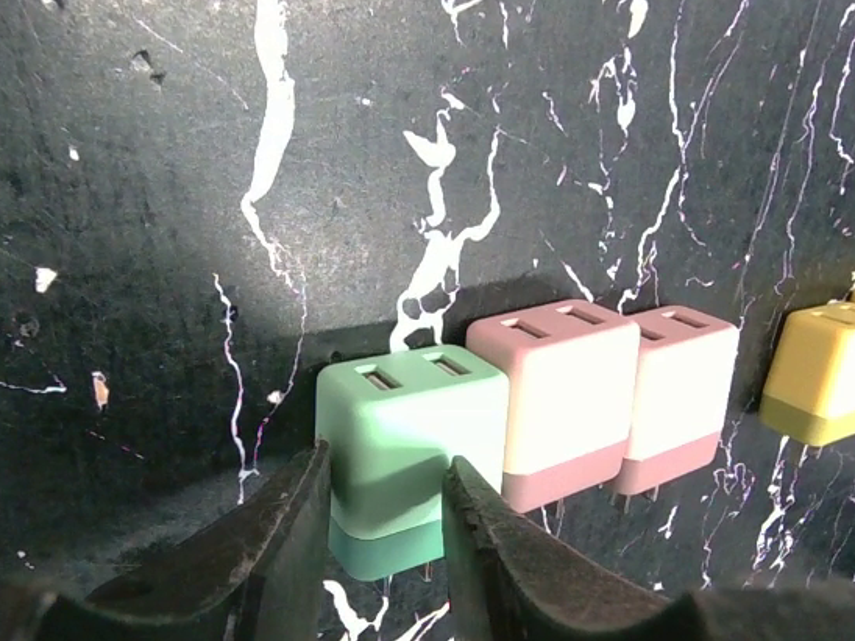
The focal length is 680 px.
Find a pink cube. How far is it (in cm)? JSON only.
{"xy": [562, 345], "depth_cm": 15.5}
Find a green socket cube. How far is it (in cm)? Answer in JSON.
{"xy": [411, 404], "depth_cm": 13.9}
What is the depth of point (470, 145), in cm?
15.1
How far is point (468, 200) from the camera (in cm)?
15.6
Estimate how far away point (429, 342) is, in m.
0.168
